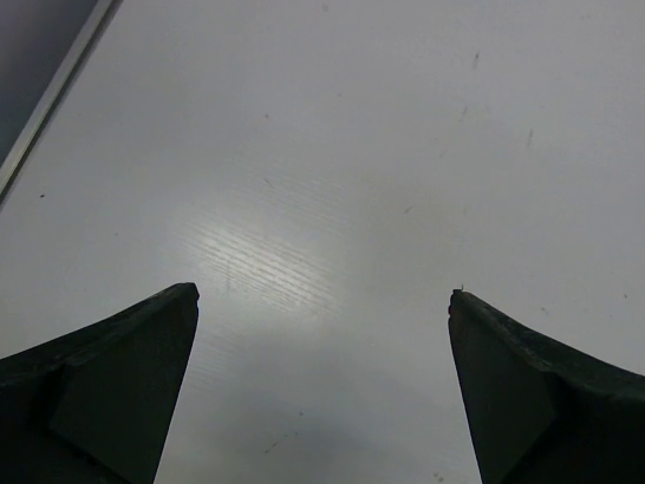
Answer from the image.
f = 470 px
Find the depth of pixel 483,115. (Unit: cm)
40.5

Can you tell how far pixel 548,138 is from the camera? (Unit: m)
0.408

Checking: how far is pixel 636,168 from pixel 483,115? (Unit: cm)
15.1

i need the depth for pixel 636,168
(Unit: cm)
41.1

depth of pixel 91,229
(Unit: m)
0.359

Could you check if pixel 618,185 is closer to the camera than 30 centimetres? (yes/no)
no

